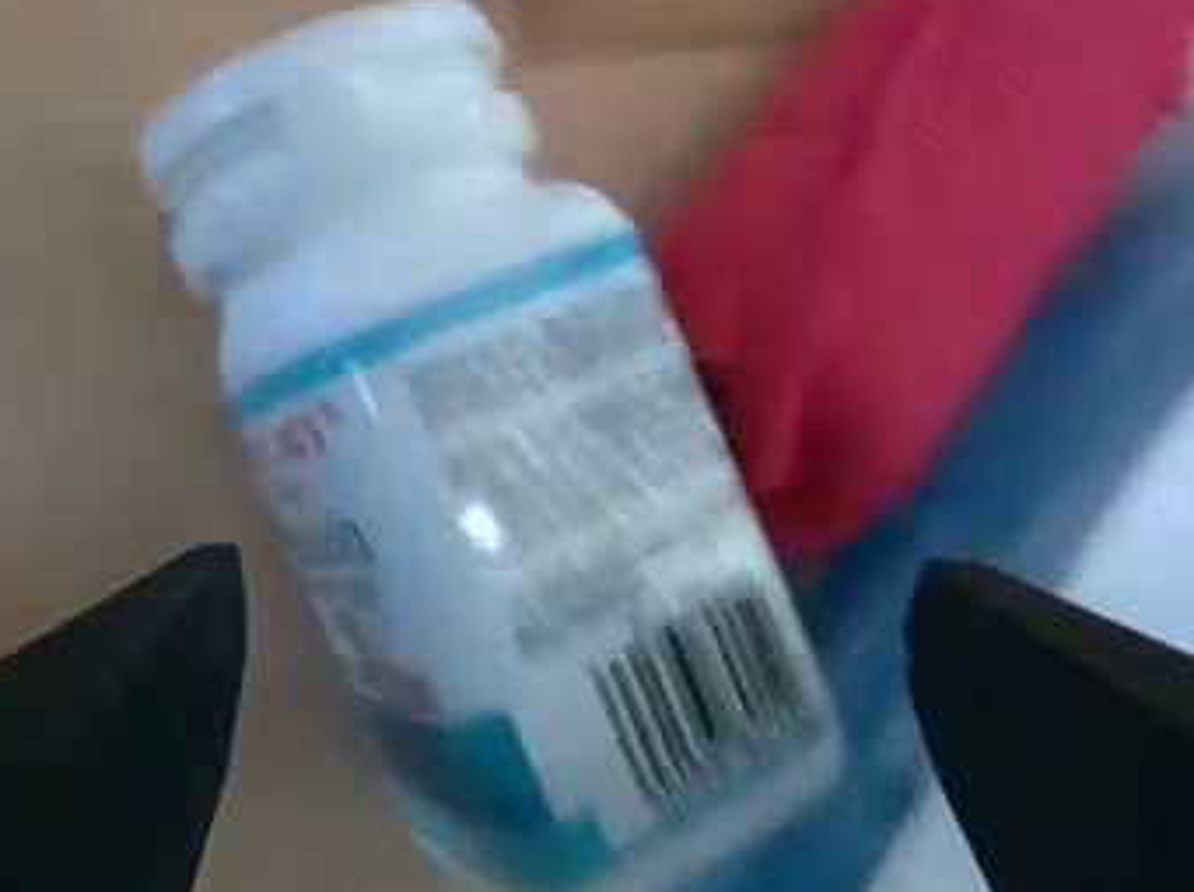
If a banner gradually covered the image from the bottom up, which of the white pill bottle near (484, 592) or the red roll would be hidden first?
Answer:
The white pill bottle
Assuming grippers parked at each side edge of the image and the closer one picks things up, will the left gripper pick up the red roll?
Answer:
No
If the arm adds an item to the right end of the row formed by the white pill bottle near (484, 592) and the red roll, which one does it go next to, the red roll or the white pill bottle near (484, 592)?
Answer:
The red roll
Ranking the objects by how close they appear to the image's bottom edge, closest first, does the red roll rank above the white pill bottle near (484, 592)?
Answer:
No
